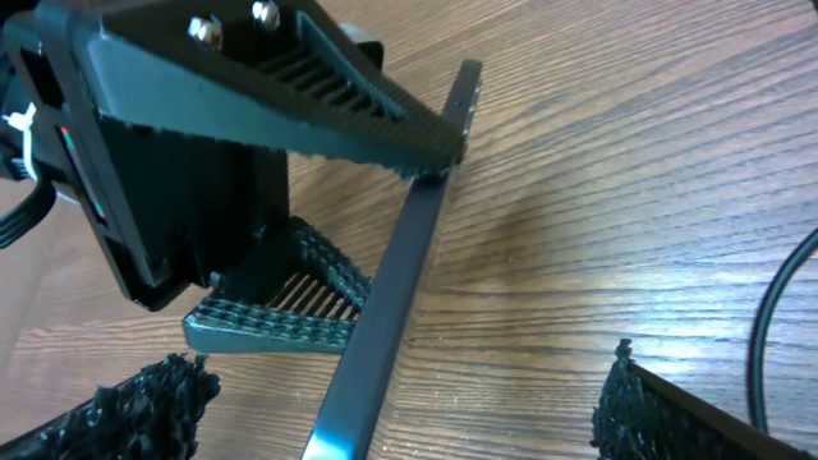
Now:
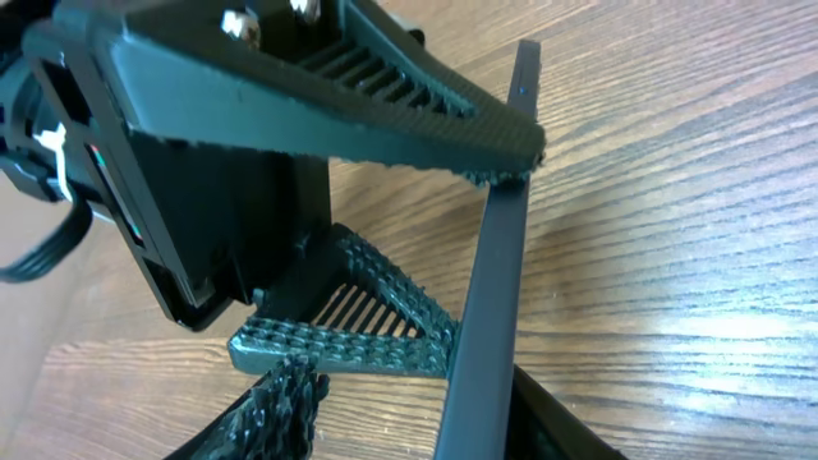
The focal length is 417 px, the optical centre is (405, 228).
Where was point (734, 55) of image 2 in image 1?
[669, 39]
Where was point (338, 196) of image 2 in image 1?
[307, 175]
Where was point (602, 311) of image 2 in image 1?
[552, 271]
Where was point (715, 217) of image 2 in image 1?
[648, 185]
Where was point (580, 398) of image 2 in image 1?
[531, 348]
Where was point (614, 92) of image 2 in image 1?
[566, 72]
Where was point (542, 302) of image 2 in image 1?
[499, 265]
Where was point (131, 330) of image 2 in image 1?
[105, 311]
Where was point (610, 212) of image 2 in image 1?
[560, 183]
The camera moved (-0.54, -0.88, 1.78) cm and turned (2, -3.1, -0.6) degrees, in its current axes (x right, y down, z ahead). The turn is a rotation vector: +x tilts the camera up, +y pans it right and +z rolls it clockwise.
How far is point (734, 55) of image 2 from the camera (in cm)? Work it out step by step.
Same point in image 1: (669, 39)
Lens distortion: small
Without the rotation = (669, 39) rotated by (-2, 3.1, 0.6) degrees = (699, 53)
Disparity in x = 699 − 734 = -35 px
Pixels from centre = 699 − 405 = 294 px
Depth = (focal length × move right − pixels from centre × move ahead) / disparity = (417 × (-0.54) − 294 × 1.78) / (-35) = (-225.18 − 523.32) / (-35) = -748.5 / (-35) = 21.4 cm
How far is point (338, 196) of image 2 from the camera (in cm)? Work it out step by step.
Same point in image 1: (307, 175)
Lens distortion: small
Without the rotation = (307, 175) rotated by (-2, 3.1, 0.6) degrees = (331, 189)
Disparity in x = 331 − 338 = -7 px, too small to triangulate
Depth by eye ≈ 37.5 cm
